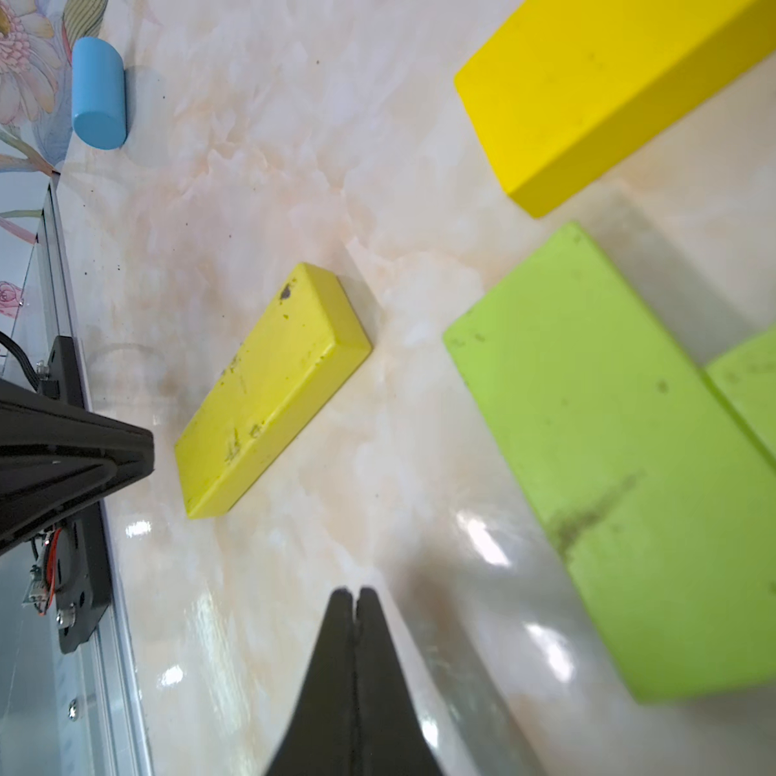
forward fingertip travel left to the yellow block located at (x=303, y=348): 40 mm.
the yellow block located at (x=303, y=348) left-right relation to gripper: Left.
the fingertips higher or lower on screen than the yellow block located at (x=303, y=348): Lower.
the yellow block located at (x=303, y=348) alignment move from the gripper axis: 16 mm left, 44 mm up.
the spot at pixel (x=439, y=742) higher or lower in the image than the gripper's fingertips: Lower.
